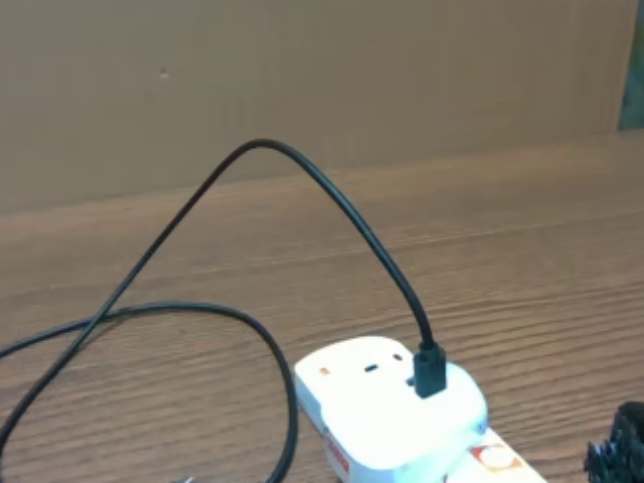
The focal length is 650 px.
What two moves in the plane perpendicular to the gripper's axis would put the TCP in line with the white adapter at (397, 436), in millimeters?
40 mm to the right, then 127 mm down

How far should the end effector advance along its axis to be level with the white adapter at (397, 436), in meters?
around 0.127 m

